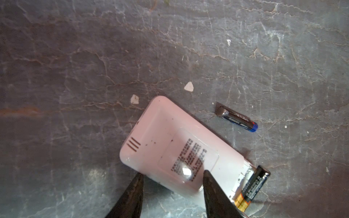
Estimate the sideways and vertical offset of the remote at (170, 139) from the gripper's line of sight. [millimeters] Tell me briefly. 1 millimetre to the left and 28 millimetres up, roughly.
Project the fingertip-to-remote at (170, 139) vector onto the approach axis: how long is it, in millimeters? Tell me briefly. About 10 millimetres along the axis.
